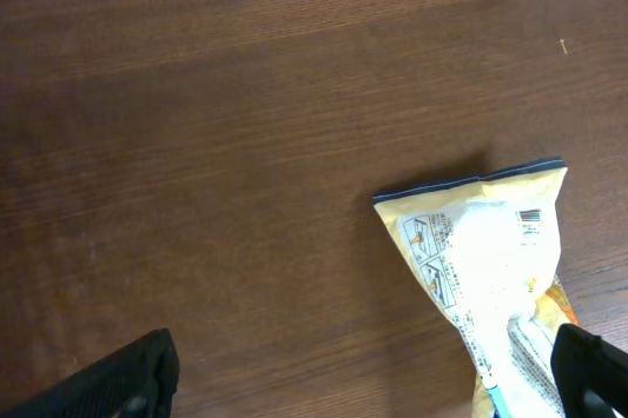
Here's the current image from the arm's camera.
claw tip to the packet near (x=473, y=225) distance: 7 inches
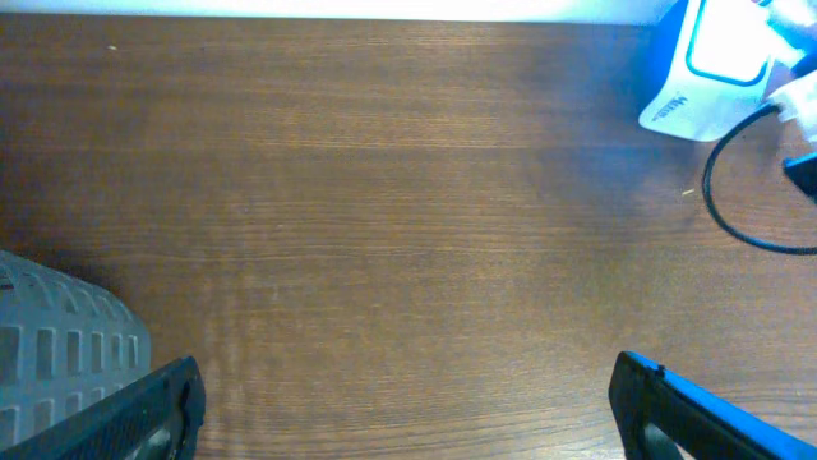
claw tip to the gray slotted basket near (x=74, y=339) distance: 9 inches
